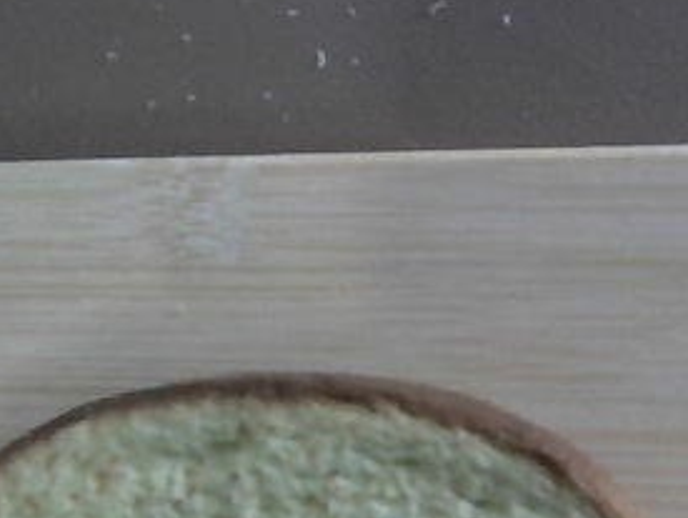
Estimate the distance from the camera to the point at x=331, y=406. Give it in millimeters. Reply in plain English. Around 154 mm.
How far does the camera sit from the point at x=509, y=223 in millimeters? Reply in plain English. About 168 mm.
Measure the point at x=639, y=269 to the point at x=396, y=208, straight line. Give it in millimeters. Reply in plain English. The distance is about 37 mm.
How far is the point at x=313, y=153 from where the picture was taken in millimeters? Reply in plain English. 179 mm, roughly.
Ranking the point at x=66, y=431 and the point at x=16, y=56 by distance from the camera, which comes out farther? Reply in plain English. The point at x=16, y=56 sits farther back.
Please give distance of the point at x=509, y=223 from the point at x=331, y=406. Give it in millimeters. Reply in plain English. Close to 38 mm.
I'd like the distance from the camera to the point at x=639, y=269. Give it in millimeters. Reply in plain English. It's 163 mm away.
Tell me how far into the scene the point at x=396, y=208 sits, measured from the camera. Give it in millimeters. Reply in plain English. Roughly 173 mm from the viewpoint.
